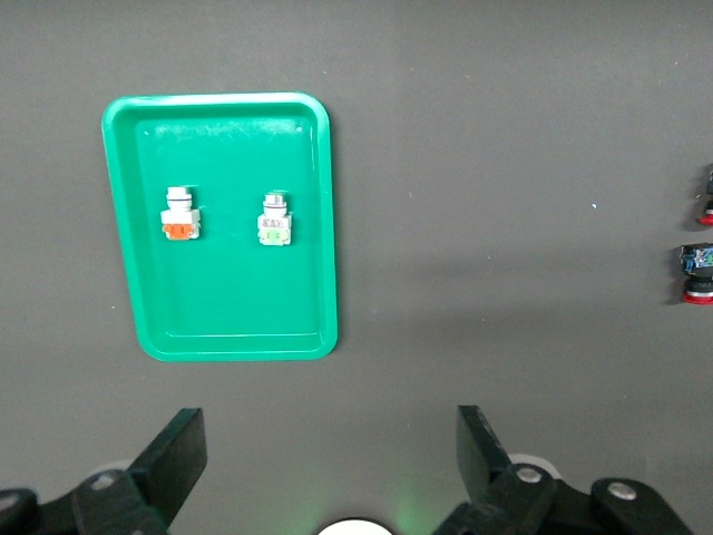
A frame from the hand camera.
Query: Less than 20 cm between the lens and the spot at pixel (492,44)?
Result: Nope
Query: I need the actual distance from the spot at pixel (246,33) to the spot at pixel (492,44), not the on-screen one.
Result: Estimated: 28.4 cm.
Query: The spot at pixel (622,357) to the spot at pixel (97,196), how far?
Result: They're about 73.5 cm apart.
Query: Is the spot at pixel (622,357) in front of the spot at pixel (246,33), as seen from the camera?
Result: Nope
Query: how far apart the spot at pixel (634,448) and the spot at pixel (292,168)
Result: ~64.0 cm
Query: As seen in the photo, which lies farther from the camera: the spot at pixel (686,164) or the spot at pixel (634,448)?
Result: I'd go with the spot at pixel (634,448).
